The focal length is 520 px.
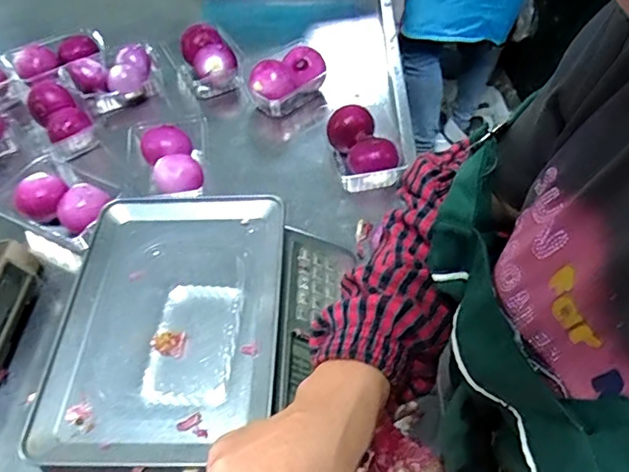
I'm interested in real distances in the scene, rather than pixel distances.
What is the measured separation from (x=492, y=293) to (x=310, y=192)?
54.8 cm

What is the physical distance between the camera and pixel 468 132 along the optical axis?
6.601 ft

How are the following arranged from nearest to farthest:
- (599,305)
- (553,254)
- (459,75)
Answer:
(599,305), (553,254), (459,75)

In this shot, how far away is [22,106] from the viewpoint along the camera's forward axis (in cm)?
105.9

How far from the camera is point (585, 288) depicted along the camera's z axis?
0.24 meters

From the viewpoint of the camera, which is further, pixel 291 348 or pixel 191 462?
pixel 291 348

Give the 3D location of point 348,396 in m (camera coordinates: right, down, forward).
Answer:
(0.020, 0.098, 0.315)

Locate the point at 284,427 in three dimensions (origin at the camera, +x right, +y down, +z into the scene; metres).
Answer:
(-0.017, 0.112, 0.302)

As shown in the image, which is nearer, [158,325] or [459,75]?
[158,325]

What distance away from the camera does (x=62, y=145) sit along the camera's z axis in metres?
0.85

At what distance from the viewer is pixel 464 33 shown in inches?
61.57

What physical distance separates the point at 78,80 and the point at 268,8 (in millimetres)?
533

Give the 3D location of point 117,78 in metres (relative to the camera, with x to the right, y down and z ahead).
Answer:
(-0.357, -0.285, 0.940)

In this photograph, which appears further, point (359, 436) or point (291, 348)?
point (291, 348)

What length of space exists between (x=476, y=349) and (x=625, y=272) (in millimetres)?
92

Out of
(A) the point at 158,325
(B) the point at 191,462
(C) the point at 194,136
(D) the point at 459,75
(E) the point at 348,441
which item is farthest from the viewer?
(D) the point at 459,75

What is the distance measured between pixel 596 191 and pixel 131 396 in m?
0.46

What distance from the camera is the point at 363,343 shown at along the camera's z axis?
339mm

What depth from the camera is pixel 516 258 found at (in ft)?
0.95

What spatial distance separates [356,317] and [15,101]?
0.97m

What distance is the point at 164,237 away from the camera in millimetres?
637

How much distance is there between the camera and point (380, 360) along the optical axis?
0.33 metres

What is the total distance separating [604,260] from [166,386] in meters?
0.42
